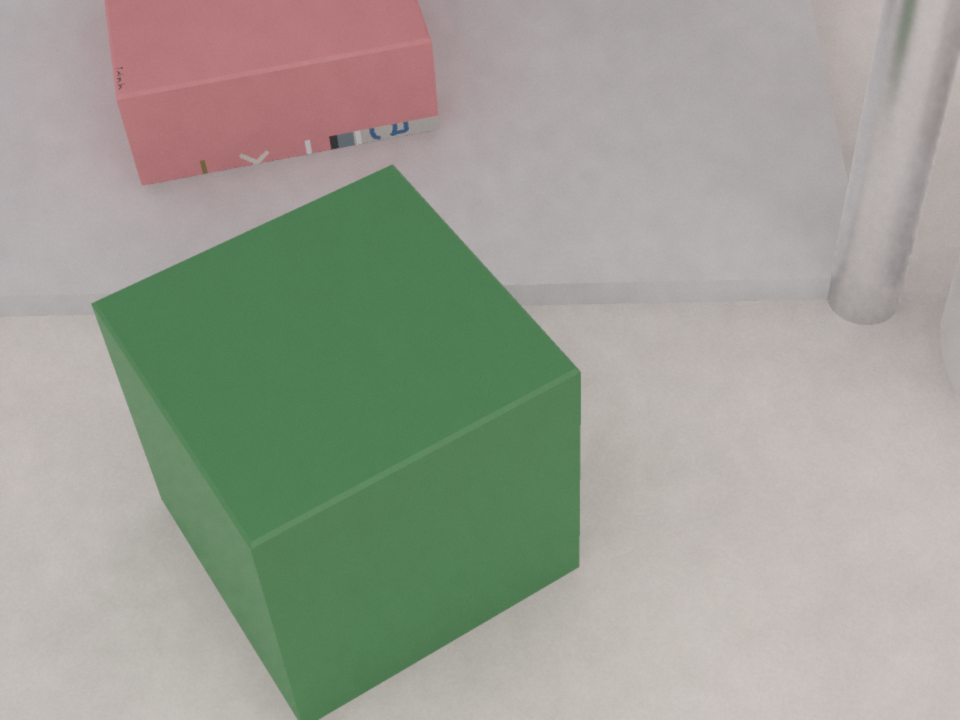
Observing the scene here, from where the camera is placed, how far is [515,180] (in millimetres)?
367

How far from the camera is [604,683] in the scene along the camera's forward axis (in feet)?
0.945

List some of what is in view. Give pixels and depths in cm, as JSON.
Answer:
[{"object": "block", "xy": [353, 434], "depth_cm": 25.0}]

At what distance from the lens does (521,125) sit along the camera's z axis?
38.0cm

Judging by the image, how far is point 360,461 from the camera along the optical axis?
9.69 inches

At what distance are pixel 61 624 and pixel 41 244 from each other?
10.1 cm

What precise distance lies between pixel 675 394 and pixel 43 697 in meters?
0.144

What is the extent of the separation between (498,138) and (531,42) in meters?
0.038

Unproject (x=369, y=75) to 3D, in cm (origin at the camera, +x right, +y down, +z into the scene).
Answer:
(-2.6, -6.8, 36.1)

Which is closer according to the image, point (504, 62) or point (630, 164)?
point (630, 164)

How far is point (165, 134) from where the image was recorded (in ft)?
1.183

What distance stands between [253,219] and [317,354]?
4.32 inches

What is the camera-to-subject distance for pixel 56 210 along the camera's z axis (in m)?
0.368

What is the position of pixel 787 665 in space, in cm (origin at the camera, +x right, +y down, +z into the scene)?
(5.8, 5.8, 28.9)

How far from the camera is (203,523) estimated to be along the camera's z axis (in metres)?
0.274

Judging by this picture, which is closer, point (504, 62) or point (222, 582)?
point (222, 582)

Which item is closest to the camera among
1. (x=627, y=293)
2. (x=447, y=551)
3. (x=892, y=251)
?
(x=447, y=551)

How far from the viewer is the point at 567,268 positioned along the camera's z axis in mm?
348
